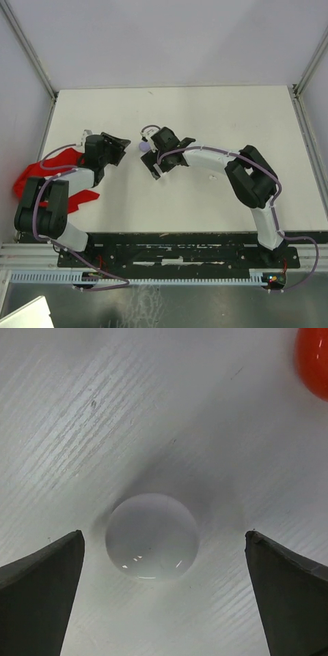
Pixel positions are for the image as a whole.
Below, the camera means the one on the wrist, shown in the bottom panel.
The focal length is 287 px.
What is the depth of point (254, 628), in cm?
17.6
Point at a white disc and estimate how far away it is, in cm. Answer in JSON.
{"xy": [151, 534], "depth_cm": 14.3}
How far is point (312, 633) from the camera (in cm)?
8.3
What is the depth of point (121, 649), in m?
0.187
